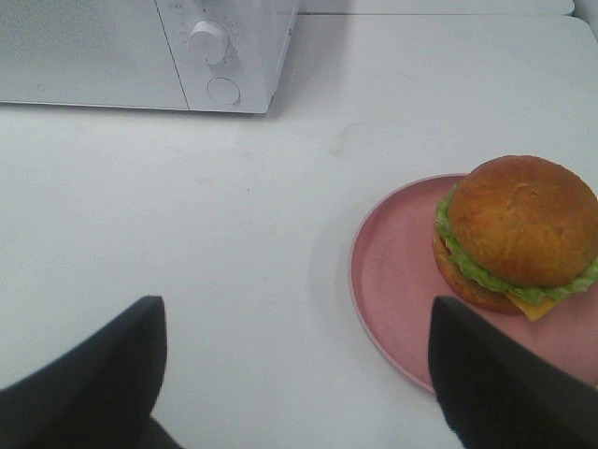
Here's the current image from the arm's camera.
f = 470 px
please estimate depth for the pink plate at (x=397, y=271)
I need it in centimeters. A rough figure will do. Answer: 39
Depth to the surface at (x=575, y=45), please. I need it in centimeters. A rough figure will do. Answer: 60
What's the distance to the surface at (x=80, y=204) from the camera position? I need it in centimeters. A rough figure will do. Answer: 47
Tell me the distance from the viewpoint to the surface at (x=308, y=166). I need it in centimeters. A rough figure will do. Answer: 49
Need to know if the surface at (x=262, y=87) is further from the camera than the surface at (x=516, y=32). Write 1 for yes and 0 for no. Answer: 0
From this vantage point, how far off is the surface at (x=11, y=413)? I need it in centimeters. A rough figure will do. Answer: 7
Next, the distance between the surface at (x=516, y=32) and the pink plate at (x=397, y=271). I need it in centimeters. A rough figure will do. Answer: 42
